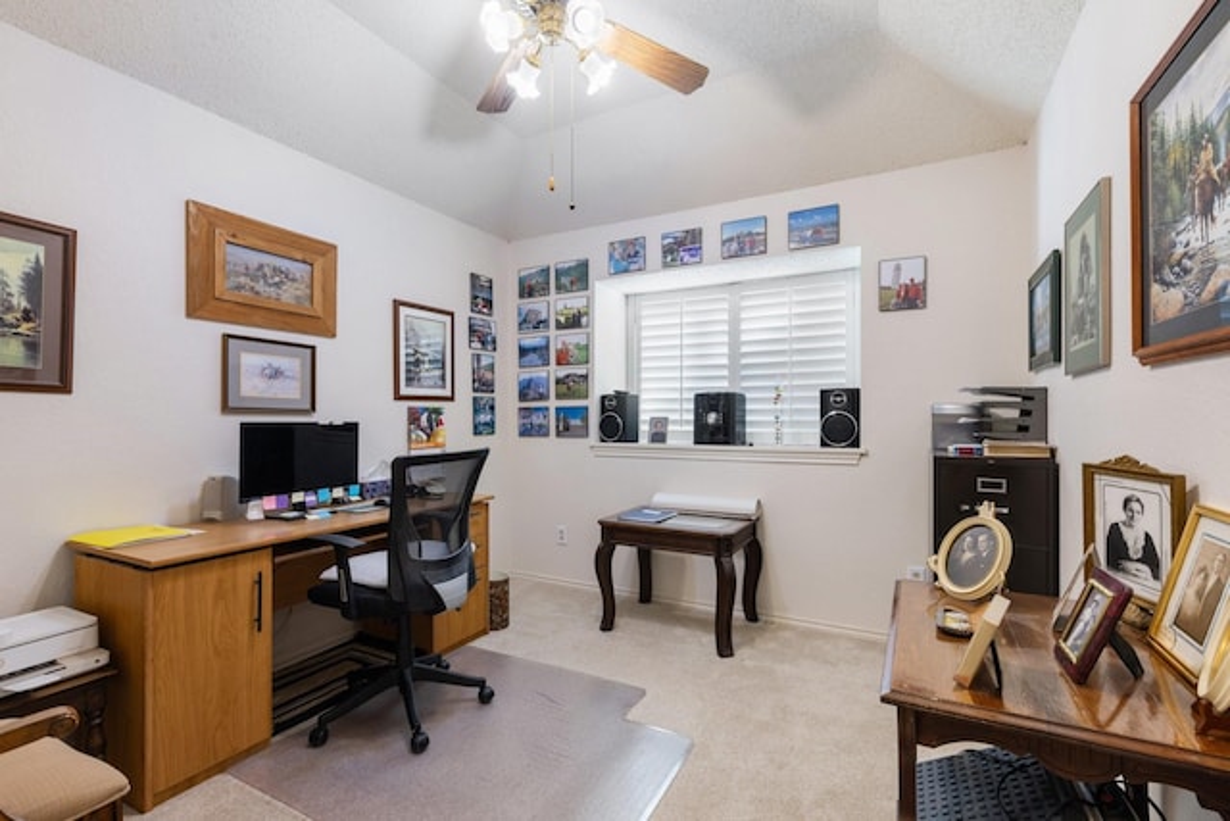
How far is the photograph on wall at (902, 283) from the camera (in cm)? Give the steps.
Opposite edges: (902, 257), (902, 311)
Real size ≈ 28.7 cm
Size in pixels = 311 - 257 = 54 px
Focal length ≈ 550 px
Distance from the camera = focal length · real size / size in pixels = 550 · 28.7 / 54 = 292.3 cm
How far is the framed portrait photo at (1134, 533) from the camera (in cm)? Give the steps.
Opposite edges: (1138, 461), (1138, 605)
Real size ≈ 32.9 cm
Size in pixels = 605 - 461 = 144 px
Distance from the camera = focal length · real size / size in pixels = 550 · 32.9 / 144 = 125.7 cm
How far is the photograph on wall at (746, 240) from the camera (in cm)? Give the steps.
Opposite edges: (720, 237), (767, 237)
Real size ≈ 28.6 cm
Size in pixels = 767 - 720 = 47 px
Distance from the camera = focal length · real size / size in pixels = 550 · 28.6 / 47 = 334.7 cm
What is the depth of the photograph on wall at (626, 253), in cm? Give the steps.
Opposite edges: (626, 238), (626, 273)
Real size ≈ 24.2 cm
Size in pixels = 273 - 238 = 35 px
Distance from the camera = focal length · real size / size in pixels = 550 · 24.2 / 35 = 380.3 cm
